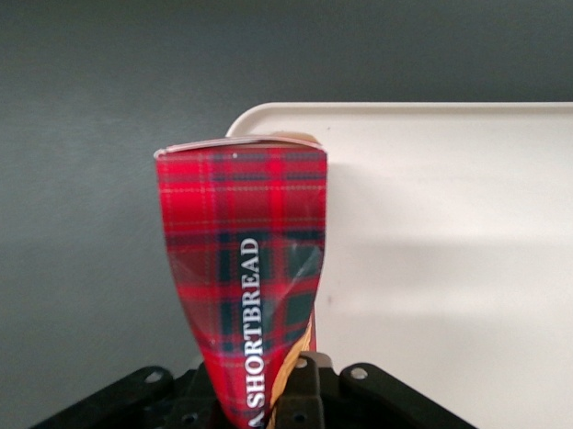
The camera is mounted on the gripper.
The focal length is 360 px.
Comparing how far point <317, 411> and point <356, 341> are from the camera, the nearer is point <317, 411>.
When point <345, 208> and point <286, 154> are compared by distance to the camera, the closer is point <286, 154>.
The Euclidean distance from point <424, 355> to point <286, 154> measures 0.194 m.
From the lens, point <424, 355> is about 0.225 m away.
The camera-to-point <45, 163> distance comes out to 0.234 m.
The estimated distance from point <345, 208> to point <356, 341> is 0.084 m.
